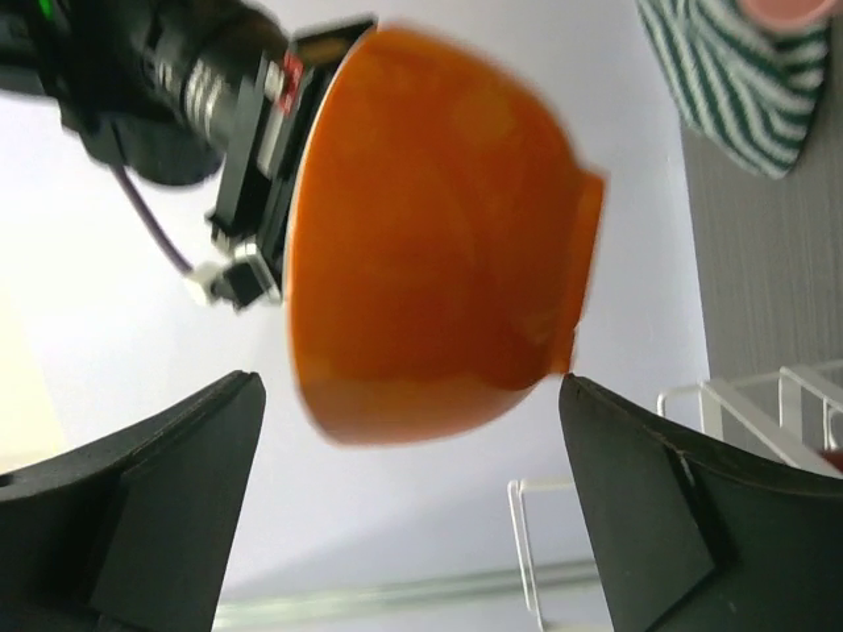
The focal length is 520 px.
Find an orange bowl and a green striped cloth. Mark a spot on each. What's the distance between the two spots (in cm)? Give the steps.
Orange bowl: pixel (445, 216), depth ≈ 10.3 cm
Green striped cloth: pixel (744, 82), depth ≈ 35.2 cm
Offset across the image ≈ 26.0 cm
Depth offset = 35.2 − 10.3 = 24.9 cm
Total distance = √(offset across the image² + depth offset²) = √(26.0² + 24.9²) = 36.0 cm
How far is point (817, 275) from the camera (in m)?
0.380
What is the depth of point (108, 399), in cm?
74.0
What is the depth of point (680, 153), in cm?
59.2
